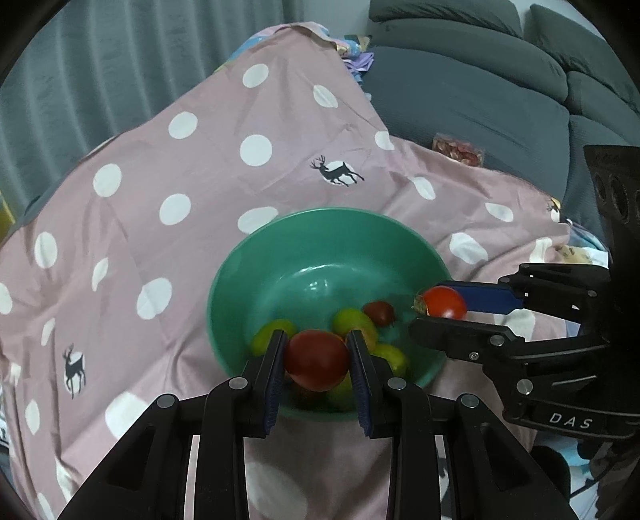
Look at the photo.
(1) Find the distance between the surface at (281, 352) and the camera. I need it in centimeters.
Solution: The camera is separated from the surface at (281, 352) by 10 centimeters.
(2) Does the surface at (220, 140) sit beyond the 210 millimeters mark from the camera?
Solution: yes
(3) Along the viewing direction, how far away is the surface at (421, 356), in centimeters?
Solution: Looking through the camera, the surface at (421, 356) is about 18 centimeters away.
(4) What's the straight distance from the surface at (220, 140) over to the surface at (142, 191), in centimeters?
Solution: A string stretched from the surface at (220, 140) to the surface at (142, 191) would measure 19 centimeters.
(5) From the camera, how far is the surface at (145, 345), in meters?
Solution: The camera sees the surface at (145, 345) at a depth of 0.24 meters.
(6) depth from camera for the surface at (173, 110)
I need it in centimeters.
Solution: In this image, the depth of the surface at (173, 110) is roughly 38 centimeters.
